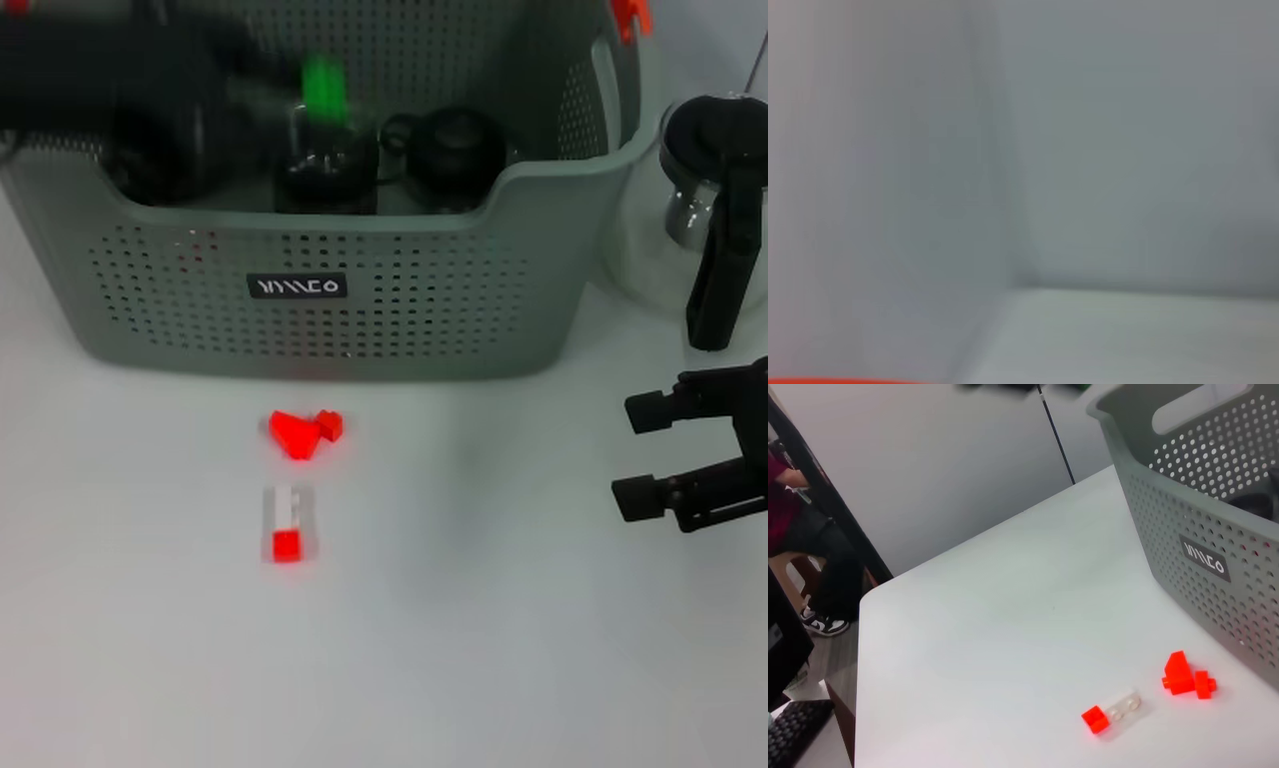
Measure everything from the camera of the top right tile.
What's the distance to the point at column 1100, row 355 from the camera position, in inches? Tell me briefly.
Answer: The point at column 1100, row 355 sits about 29.4 inches away.
Calculate the distance from the point at column 1059, row 217 to the point at column 1128, row 256. [inches] Tell me briefly.
Answer: About 3.7 inches apart.
Compute the depth of the point at column 1225, row 229 in camera coordinates. [inches] Tell me briefly.
Answer: I'd say 32.6 inches.
Need depth of the point at column 854, row 165 from the camera. [inches] Tell me briefly.
Answer: It's roughly 23.2 inches from the lens.
Say the depth of the point at column 1059, row 217. [inches] Tell me briefly.
Answer: About 34.2 inches from the camera.
From the camera, how far is the point at column 1128, row 256, in inches? Tell me briefly.
Answer: Depth: 34.1 inches.
How far is the point at column 877, row 206 from me, looking through this camera, in inches? Tell me briefly.
Answer: Estimated at 24.3 inches.
